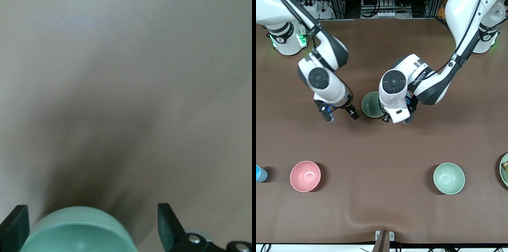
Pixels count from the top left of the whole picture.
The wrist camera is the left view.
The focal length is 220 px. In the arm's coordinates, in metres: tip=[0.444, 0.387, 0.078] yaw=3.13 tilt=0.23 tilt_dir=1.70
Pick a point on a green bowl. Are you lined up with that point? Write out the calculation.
Green bowl: pixel (76, 236)
Where the gripper would land: (95, 157)
Error right in the picture ≈ -0.021 m
Error up in the picture ≈ -0.075 m
Picture right, in the arm's axes = (cos(yaw), sin(yaw)) = (cos(3.13), sin(3.13)) = (-1.000, 0.012)
Picture up, in the arm's axes = (-sin(yaw), cos(yaw)) = (-0.012, -1.000)
Move = error right · picture right + error up · picture up = -0.021 · (-1.000, 0.012) + (-0.075) · (-0.012, -1.000) = (0.022, 0.075) m
Target = tip + move = (0.444, 0.387) + (0.022, 0.075) = (0.466, 0.462) m
Length of the move = √(0.022² + 0.075²) = 0.078 m
Lined up (within 0.02 m)? 0.078 ≥ 0.02, so no
